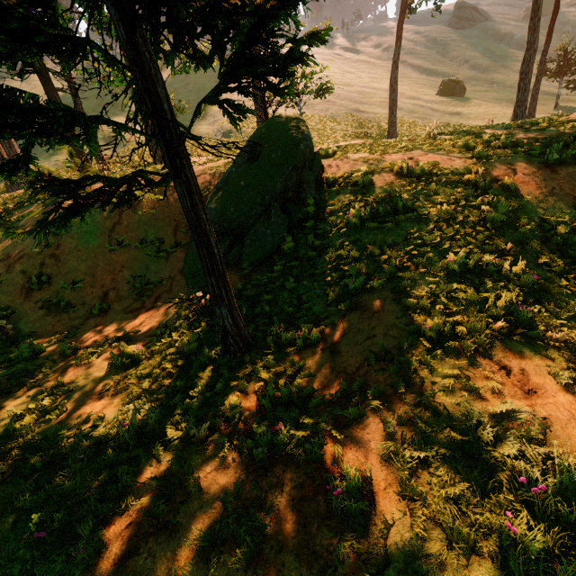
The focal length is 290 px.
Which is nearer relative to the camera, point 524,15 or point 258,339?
point 258,339

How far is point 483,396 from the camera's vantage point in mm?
3902

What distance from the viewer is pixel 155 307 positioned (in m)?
9.54

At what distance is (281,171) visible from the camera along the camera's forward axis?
9.00 meters

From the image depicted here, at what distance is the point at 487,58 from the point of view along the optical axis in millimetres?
64375

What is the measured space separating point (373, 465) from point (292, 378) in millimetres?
2105

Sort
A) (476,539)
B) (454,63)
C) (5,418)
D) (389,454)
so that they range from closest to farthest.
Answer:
(476,539) → (389,454) → (5,418) → (454,63)

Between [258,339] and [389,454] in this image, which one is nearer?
[389,454]

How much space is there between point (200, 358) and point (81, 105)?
24189 millimetres

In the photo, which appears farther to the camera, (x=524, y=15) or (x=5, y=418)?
(x=524, y=15)

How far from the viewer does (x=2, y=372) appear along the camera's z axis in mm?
7465

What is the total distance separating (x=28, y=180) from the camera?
17.1 ft

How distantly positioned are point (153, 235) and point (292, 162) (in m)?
6.01

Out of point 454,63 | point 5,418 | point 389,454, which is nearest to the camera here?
point 389,454

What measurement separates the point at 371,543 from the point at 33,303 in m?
12.1

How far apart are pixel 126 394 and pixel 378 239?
675cm

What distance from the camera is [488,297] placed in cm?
550

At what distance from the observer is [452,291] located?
5684mm

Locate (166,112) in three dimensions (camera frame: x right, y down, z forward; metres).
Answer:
(-1.94, -2.82, 4.61)

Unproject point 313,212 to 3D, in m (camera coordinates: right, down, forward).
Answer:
(0.82, -2.41, 9.24)

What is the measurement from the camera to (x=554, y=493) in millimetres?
2775

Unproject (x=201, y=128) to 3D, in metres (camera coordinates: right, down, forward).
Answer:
(-10.93, -20.11, 36.25)

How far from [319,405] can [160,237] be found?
9.21 metres
